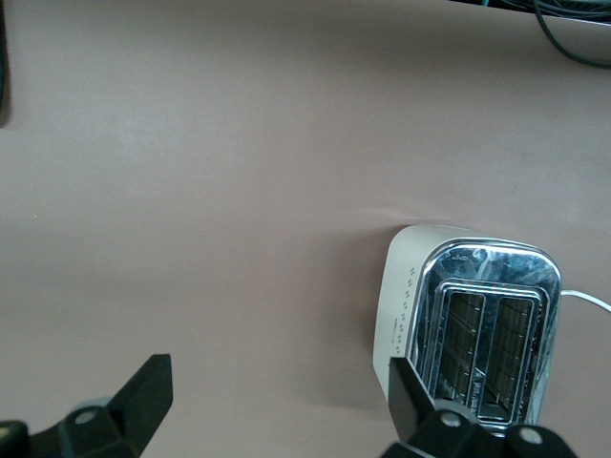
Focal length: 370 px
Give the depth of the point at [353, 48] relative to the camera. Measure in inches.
20.6 in
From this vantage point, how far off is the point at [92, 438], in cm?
9.6 cm
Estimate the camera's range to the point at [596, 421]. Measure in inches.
23.1 in
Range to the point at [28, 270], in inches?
21.7 in
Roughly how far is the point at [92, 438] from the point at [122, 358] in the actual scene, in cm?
54.5 cm
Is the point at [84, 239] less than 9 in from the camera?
no
